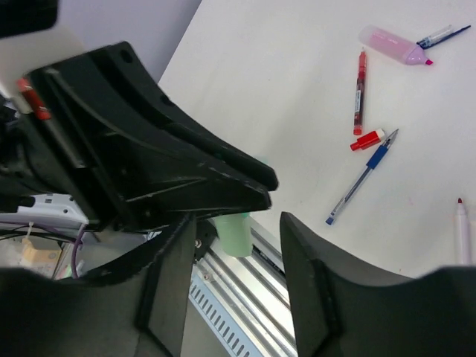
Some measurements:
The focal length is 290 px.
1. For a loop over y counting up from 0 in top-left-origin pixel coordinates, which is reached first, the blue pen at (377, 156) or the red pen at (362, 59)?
the red pen
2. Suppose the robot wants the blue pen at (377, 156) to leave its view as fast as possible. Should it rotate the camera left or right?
left
